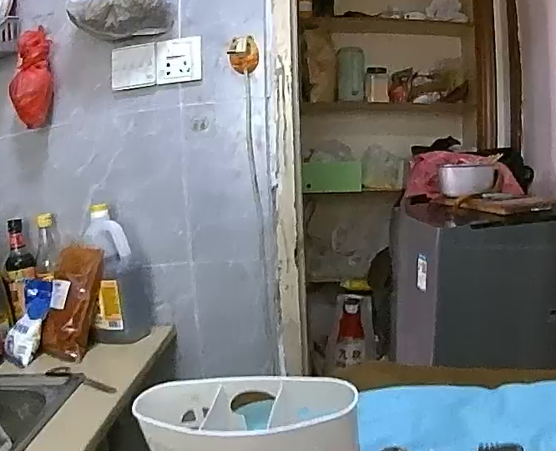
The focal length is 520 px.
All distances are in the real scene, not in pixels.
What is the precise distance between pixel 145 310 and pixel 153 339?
2.36 inches

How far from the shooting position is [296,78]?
36.91 inches

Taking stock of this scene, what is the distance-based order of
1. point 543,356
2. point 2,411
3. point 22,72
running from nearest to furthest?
point 2,411 → point 22,72 → point 543,356

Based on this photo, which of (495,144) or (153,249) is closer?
(153,249)

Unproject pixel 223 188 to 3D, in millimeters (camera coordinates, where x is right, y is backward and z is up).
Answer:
(-100, -939, 69)

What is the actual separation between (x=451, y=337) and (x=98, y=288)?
3.025 feet

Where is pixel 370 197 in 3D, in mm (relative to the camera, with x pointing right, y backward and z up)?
(391, -2184, 124)

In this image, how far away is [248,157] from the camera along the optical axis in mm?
930

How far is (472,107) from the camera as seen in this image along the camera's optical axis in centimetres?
211.7

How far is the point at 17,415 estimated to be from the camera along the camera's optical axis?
0.734m

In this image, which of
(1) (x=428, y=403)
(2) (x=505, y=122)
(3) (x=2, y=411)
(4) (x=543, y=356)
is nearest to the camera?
(1) (x=428, y=403)

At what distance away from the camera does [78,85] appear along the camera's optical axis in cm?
92.3

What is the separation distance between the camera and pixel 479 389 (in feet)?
1.916

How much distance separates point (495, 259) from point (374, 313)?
2.570 ft

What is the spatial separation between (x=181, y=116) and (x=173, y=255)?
0.262 metres

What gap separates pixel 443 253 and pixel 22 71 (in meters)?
1.064

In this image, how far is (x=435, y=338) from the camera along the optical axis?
1.306 m

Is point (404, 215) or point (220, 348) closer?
point (220, 348)

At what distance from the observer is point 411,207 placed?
1.705m

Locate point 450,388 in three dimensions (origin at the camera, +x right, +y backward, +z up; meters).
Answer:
(0.215, -0.589, -0.198)

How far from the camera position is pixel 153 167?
3.081 feet

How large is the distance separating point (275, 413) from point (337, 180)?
172.4 centimetres
